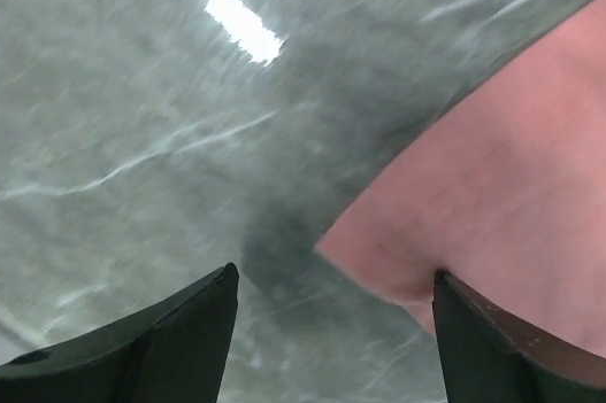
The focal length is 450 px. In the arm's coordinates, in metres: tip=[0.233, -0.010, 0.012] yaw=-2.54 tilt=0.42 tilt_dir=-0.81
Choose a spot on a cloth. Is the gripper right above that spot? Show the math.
Cloth: at (565, 191)
Spot straight below the gripper: (336, 269)
Error right in the image ≈ 0.069 m
Error up in the image ≈ 0.033 m
Image right, in the arm's axes = (cos(yaw), sin(yaw)) = (cos(-2.54), sin(-2.54)) = (-0.824, -0.566)
Image up, in the arm's axes = (-sin(yaw), cos(yaw)) = (0.566, -0.824)
Move = error right × image right + error up × image up = 0.069 × (-0.824, -0.566) + 0.033 × (0.566, -0.824) = (-0.038, -0.066) m
New position = tip + move = (0.233, -0.010) + (-0.038, -0.066) = (0.195, -0.076) m
Length of the move = √((-0.038)² + (-0.066)²) = 0.076 m
Lined up (within 0.02 m)? 0.076 ≥ 0.02, so no
